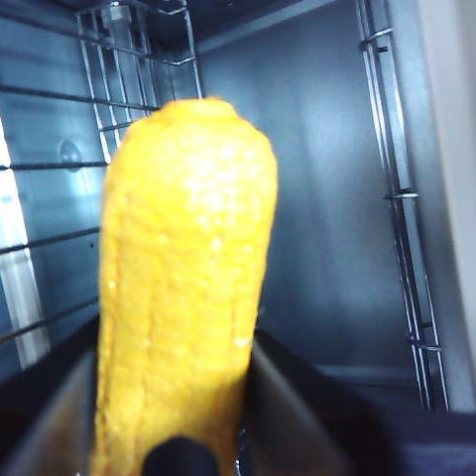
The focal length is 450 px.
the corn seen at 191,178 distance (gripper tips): 5.6 centimetres
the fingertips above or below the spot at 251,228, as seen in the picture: below
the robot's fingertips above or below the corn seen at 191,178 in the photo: below
